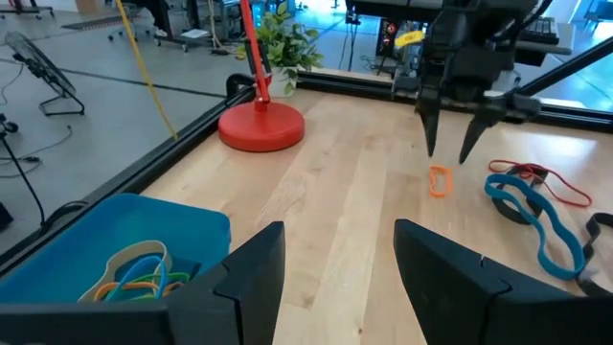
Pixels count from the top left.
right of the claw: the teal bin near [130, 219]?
No
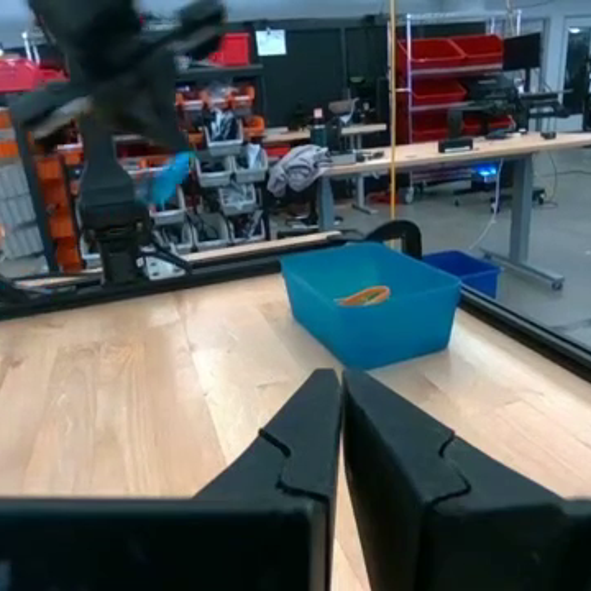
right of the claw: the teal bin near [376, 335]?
Yes
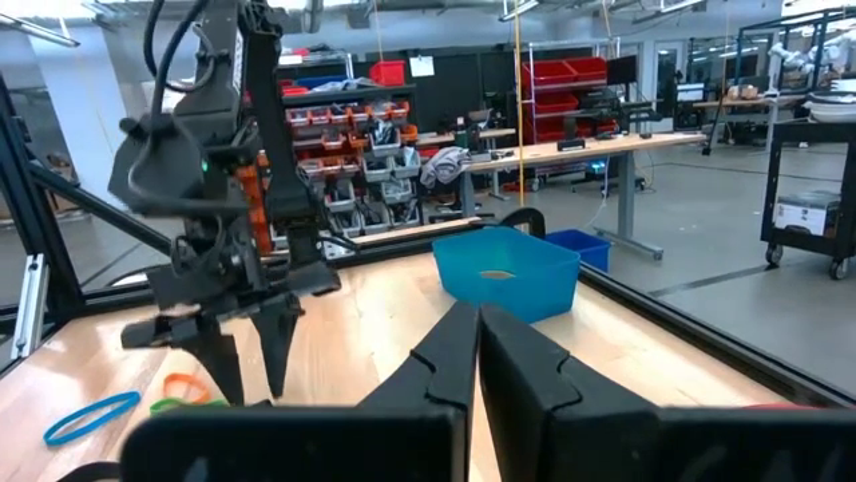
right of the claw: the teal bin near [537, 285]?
Yes
